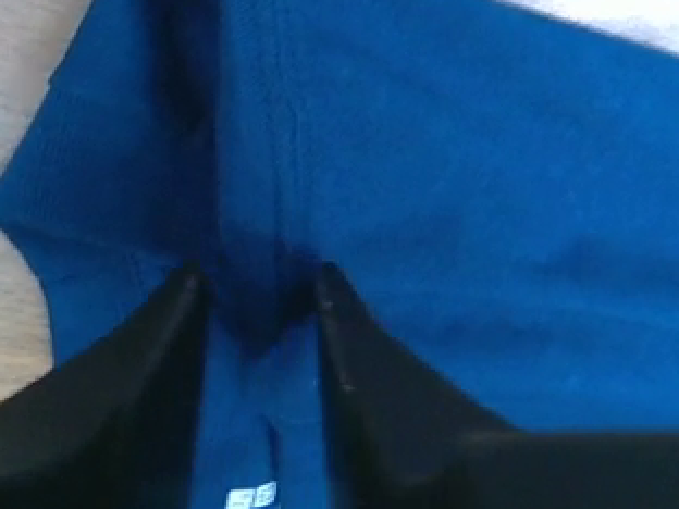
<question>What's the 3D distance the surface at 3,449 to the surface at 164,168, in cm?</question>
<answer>About 8.9 cm</answer>
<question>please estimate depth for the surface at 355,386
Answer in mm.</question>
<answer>About 92 mm</answer>
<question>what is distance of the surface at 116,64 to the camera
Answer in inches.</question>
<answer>About 5.6 in</answer>
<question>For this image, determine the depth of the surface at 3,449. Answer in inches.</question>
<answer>About 2.8 in</answer>
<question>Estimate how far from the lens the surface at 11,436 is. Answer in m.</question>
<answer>About 0.075 m</answer>
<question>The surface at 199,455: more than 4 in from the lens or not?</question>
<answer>Yes</answer>
